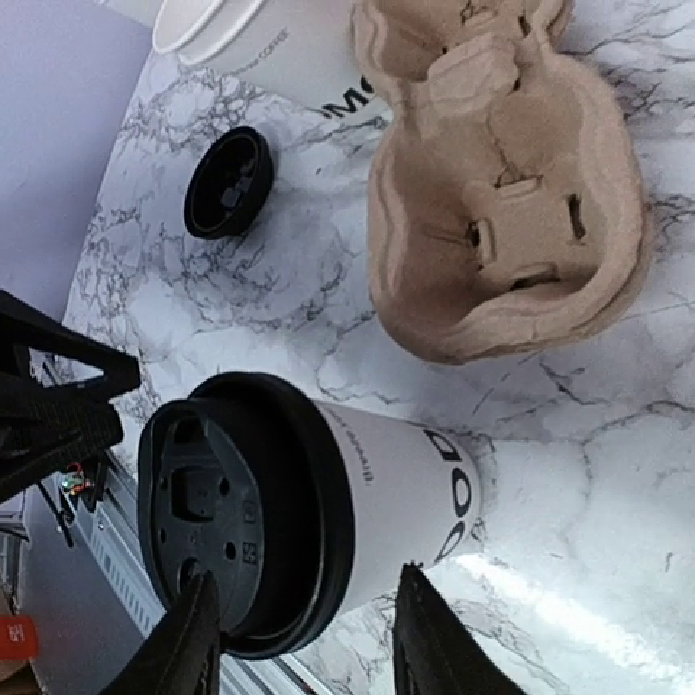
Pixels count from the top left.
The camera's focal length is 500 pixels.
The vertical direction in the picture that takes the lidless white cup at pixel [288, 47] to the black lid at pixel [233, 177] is down.
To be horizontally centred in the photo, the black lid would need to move right.
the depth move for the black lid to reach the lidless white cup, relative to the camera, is closer
